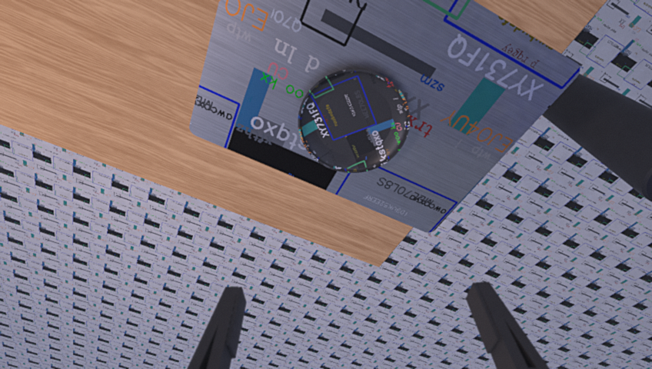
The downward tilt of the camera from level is 55 deg.
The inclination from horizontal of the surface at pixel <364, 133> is 0 deg.
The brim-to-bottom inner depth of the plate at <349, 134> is 0.5 inches.
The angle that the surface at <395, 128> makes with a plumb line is 65 deg.
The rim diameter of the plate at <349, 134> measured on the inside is 5.0 inches.
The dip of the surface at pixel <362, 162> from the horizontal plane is 30 deg.
